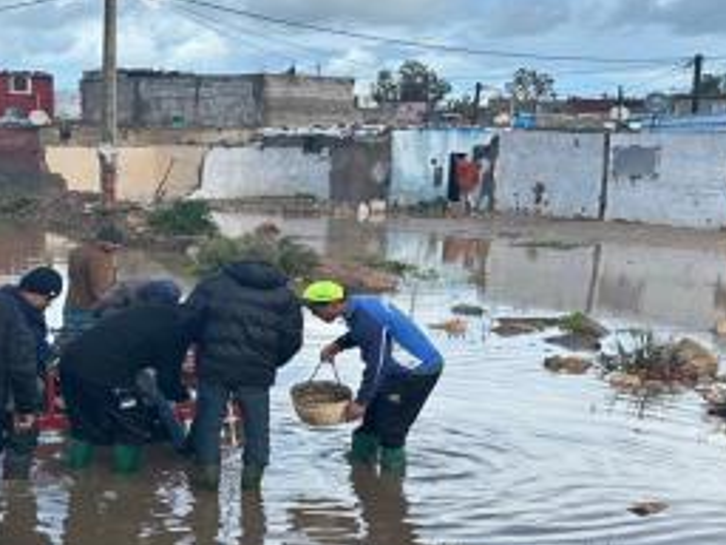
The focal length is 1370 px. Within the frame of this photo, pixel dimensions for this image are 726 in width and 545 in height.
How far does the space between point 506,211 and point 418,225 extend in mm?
4026

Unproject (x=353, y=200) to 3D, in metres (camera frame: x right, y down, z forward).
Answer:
(-0.37, -2.12, 41.15)

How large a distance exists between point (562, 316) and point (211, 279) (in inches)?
421

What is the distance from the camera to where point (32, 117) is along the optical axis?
4828cm

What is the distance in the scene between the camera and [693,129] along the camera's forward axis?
113ft

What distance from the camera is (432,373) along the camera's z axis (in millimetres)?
9087

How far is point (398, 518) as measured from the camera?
856 centimetres

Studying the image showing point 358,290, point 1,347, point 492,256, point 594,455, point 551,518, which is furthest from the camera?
point 492,256

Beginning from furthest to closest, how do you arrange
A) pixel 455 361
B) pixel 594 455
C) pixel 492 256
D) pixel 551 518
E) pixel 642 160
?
pixel 642 160 → pixel 492 256 → pixel 455 361 → pixel 594 455 → pixel 551 518

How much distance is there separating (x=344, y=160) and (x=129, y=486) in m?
32.8

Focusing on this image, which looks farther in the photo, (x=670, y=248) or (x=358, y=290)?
(x=670, y=248)

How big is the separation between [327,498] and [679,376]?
603cm

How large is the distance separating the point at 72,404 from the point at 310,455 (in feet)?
6.21

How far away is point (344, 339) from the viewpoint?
30.7ft

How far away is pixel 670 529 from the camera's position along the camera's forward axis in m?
8.74

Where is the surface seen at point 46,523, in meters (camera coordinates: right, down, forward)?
(-1.93, 1.53, 8.10)

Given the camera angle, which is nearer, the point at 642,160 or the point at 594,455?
the point at 594,455

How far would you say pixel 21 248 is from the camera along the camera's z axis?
91.9 ft

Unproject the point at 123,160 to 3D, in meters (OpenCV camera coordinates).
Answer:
(-7.38, -3.44, 41.76)

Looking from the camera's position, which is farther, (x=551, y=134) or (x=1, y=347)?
(x=551, y=134)

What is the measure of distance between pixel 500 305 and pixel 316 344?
17.3ft

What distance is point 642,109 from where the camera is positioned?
50386 mm

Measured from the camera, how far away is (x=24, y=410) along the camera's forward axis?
269 inches
